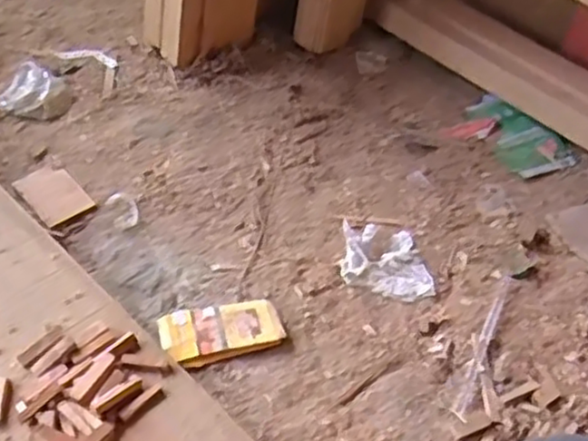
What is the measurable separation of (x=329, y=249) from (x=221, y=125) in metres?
0.256

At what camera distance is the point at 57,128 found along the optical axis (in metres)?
0.972

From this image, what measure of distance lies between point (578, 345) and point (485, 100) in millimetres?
394

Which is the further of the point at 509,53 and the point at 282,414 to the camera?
the point at 509,53

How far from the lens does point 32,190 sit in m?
0.899

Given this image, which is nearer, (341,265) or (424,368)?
(424,368)

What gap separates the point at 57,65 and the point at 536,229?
706mm

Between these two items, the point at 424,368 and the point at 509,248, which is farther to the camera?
the point at 509,248

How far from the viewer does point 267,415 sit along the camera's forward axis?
27.57 inches

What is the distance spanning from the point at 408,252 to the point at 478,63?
329 mm

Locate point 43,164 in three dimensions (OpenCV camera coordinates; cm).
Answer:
(-31.8, -7.1, 92.7)

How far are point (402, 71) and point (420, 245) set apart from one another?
1.067ft

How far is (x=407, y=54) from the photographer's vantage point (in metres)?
1.077

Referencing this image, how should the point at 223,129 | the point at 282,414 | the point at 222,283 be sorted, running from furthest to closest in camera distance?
1. the point at 223,129
2. the point at 222,283
3. the point at 282,414

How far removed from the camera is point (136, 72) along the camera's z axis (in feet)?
3.389

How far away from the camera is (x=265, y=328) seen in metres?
0.753

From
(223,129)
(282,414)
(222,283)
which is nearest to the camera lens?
(282,414)

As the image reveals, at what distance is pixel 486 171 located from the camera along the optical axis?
951mm

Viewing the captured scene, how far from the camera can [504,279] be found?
82.3cm

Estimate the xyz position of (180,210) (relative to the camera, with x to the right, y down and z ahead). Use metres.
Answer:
(-0.137, -0.011, 0.873)

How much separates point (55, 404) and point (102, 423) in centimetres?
5.0

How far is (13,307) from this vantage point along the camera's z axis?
72.9cm

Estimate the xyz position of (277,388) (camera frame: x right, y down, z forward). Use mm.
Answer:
(-17, 169, 722)
